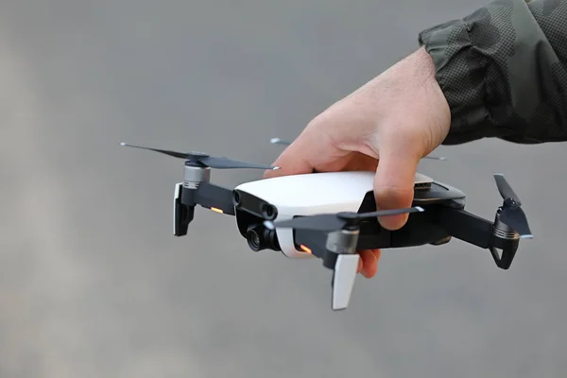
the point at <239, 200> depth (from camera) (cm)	62.6
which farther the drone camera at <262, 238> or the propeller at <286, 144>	propeller
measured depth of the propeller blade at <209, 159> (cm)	67.5
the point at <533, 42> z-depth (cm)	62.8
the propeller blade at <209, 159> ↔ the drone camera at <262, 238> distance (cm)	8.4
